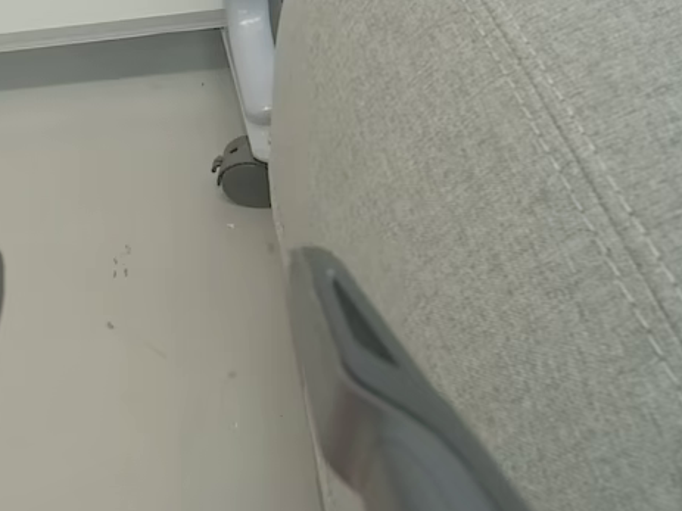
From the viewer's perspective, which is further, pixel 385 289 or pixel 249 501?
pixel 249 501

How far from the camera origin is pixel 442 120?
236 millimetres

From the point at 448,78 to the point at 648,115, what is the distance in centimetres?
6.1

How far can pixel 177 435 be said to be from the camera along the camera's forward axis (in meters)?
0.482

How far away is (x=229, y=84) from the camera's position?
2.367ft

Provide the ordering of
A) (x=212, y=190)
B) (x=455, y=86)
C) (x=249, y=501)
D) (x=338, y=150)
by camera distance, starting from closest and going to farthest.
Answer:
(x=455, y=86) → (x=338, y=150) → (x=249, y=501) → (x=212, y=190)

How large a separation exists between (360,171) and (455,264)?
0.068m

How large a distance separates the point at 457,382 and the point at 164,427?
32.6cm

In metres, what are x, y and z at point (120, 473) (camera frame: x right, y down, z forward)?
(-0.140, 0.144, 0.460)

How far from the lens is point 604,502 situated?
16.6cm

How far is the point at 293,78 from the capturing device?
378mm

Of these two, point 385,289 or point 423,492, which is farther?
point 385,289

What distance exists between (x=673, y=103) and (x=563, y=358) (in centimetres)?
6.7

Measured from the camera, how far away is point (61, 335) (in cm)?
51.7

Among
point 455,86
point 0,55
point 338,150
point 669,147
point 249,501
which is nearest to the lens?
point 669,147

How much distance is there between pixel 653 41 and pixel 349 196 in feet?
0.350

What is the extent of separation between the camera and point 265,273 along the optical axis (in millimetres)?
575

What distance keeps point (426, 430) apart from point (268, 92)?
550 millimetres

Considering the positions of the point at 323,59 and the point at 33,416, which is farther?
the point at 33,416

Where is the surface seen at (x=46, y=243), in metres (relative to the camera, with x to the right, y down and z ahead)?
(-0.241, -0.007, 0.570)

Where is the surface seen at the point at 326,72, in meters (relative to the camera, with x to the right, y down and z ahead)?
(-0.006, -0.077, 0.311)

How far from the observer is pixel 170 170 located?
638 millimetres

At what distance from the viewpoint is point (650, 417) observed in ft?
0.545
